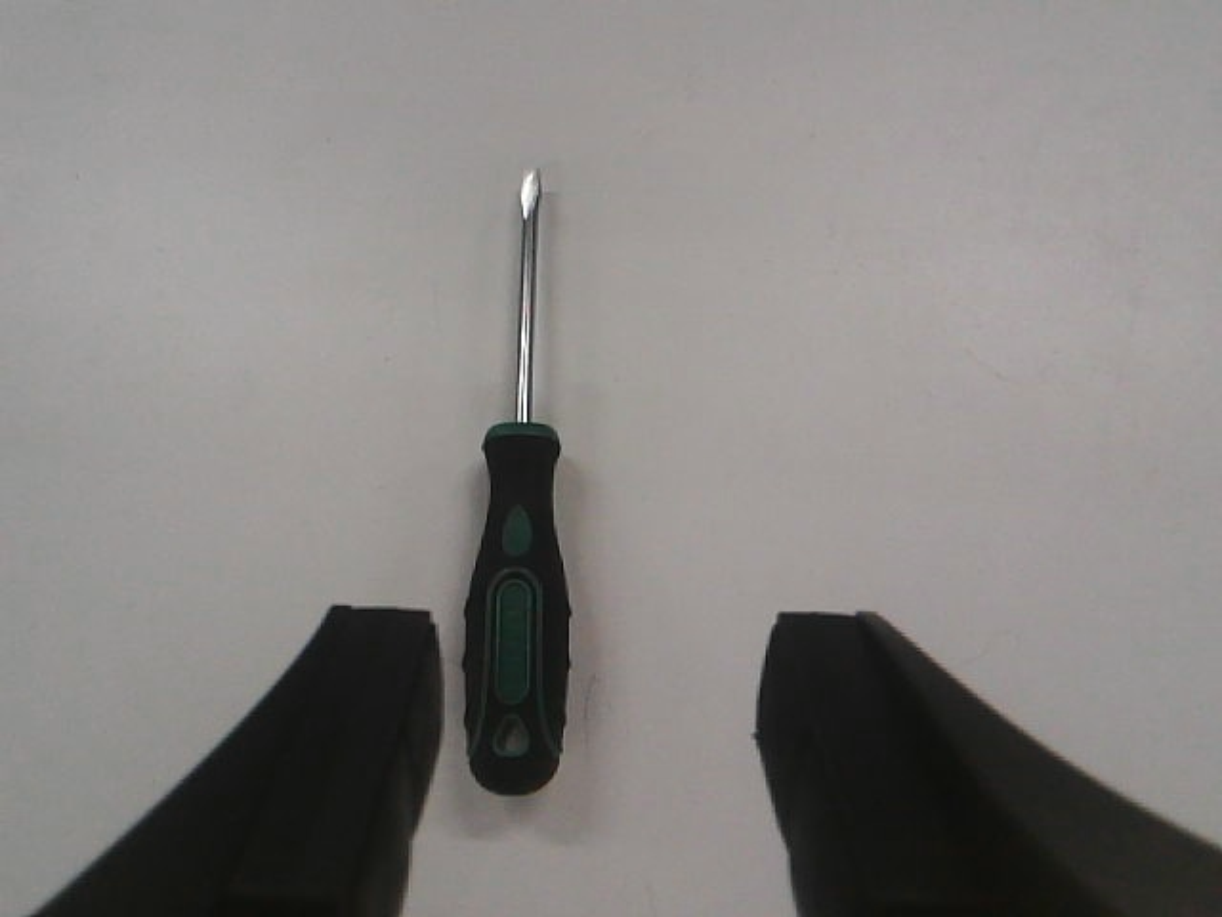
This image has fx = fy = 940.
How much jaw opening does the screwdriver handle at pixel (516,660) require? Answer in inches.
1.2 inches
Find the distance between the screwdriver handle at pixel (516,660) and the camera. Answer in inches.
10.5 inches
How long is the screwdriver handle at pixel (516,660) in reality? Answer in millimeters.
108 millimeters
